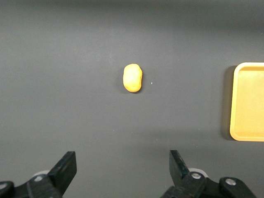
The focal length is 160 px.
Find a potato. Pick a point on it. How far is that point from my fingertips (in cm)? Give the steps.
Where the fingertips would meet: pixel (123, 161), depth ~ 16.4 cm
Potato: pixel (133, 78), depth ~ 51.1 cm
Ahead = object depth - fingertip depth = 51.1 - 16.4 = 34.7 cm
Right of the fingertips ~ 0.9 cm
Down from the fingertips ~ -13.4 cm
Total distance = sqrt(ahead**2 + right**2 + down**2) = sqrt(34.7**2 + 0.9**2 + (-13.4)**2) = 37.2 cm
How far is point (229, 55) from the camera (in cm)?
54.3
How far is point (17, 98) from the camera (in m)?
0.59
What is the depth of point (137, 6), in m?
0.55
